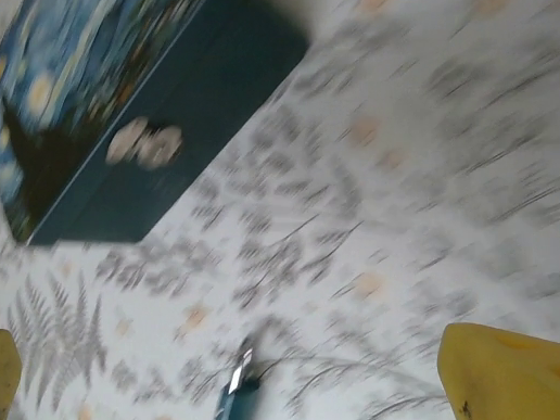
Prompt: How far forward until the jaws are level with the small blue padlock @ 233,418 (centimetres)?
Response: ~5.7 centimetres

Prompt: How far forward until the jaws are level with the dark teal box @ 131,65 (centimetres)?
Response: ~11.1 centimetres

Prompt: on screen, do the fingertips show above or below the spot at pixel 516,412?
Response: Above

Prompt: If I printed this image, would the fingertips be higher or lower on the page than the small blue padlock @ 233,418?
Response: Higher

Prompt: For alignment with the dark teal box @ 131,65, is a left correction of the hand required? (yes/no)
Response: Yes

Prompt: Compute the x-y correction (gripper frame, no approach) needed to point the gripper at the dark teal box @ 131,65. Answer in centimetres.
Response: 3.8 centimetres to the left; 4.2 centimetres up

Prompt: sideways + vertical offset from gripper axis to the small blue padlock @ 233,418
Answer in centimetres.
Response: 0.4 centimetres to the right; 10.3 centimetres down

